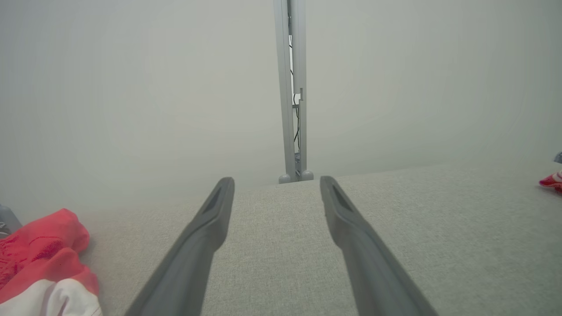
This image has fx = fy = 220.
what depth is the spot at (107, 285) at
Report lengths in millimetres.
220
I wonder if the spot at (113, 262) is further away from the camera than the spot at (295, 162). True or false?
false
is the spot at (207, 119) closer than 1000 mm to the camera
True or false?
true
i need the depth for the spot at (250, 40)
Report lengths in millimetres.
515
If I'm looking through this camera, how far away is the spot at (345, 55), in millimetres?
553
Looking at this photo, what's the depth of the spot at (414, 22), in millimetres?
526
